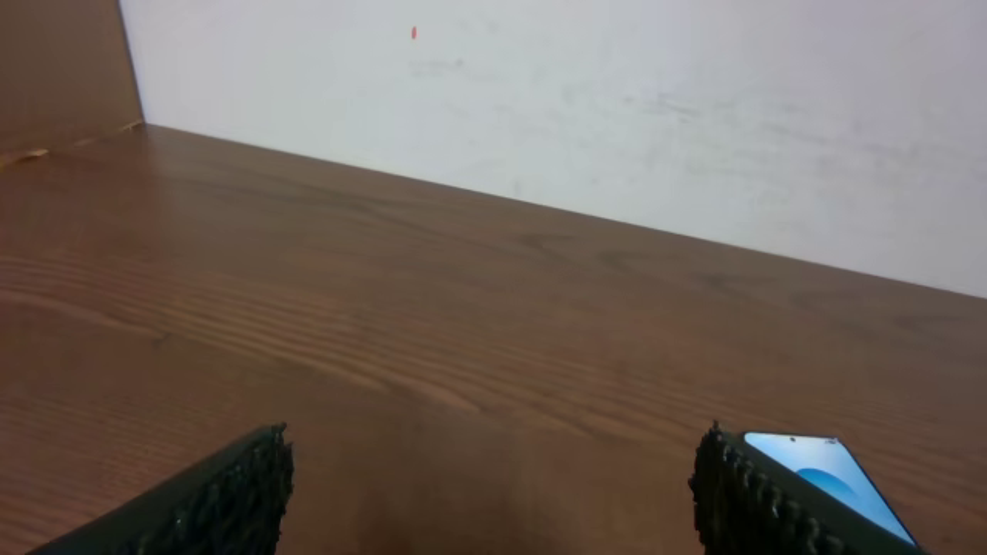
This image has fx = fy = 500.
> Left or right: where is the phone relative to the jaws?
right
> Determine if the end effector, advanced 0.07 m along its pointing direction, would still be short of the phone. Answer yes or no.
yes
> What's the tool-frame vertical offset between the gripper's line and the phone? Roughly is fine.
down 0.18 m
